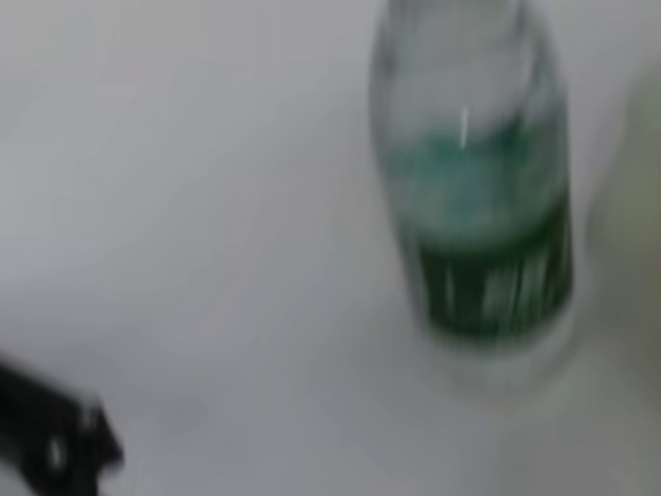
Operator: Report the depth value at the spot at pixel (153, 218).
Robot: 46.2 cm
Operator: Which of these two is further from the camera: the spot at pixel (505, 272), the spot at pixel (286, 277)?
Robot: the spot at pixel (286, 277)
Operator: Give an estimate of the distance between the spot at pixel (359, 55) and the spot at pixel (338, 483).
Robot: 22.4 cm
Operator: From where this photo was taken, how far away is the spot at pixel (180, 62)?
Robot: 52.6 cm
